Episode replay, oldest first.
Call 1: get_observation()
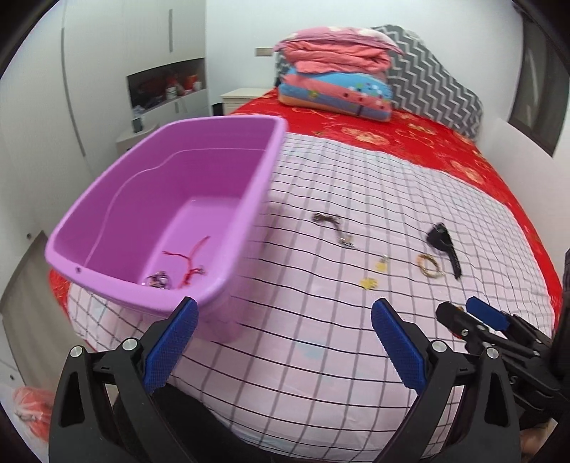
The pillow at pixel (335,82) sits 35.4 inches from the camera.
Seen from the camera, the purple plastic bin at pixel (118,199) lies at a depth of 10.2 inches.
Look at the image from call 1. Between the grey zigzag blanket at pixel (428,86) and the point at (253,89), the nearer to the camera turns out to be the grey zigzag blanket at pixel (428,86).
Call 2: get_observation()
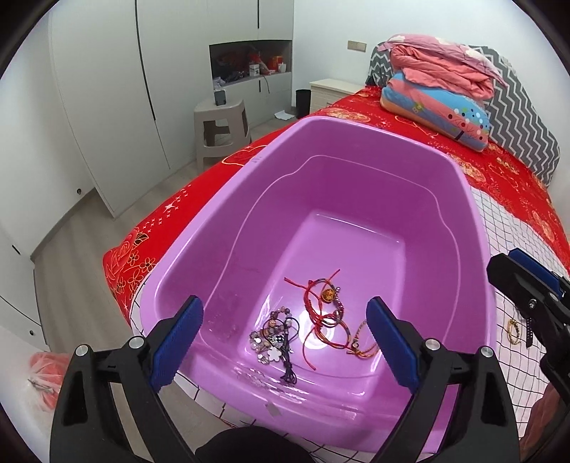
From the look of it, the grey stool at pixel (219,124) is 52.3 inches from the camera.
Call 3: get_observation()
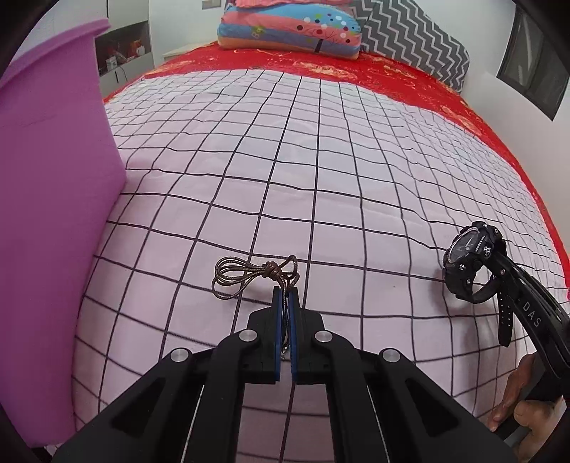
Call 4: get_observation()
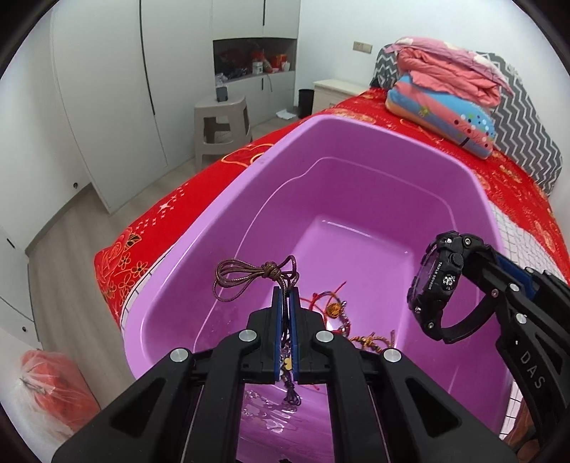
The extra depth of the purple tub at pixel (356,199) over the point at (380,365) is 11.1 inches.
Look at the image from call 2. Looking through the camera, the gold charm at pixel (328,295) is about 12.0 inches away.
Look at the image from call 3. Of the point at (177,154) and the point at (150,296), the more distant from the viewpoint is the point at (177,154).
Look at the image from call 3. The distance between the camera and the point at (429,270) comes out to 7.1 inches.
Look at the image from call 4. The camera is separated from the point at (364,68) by 55.4 inches.
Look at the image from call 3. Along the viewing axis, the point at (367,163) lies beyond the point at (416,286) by 3.3 inches.
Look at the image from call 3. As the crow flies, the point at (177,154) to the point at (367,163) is 9.2 inches.
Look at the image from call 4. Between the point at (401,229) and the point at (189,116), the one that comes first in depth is the point at (401,229).
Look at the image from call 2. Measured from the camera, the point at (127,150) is 38.9 inches away.
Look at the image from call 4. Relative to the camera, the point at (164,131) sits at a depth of 44.3 inches.
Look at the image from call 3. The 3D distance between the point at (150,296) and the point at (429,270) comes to 9.7 inches.
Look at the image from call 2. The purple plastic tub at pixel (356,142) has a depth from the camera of 12.0 inches.
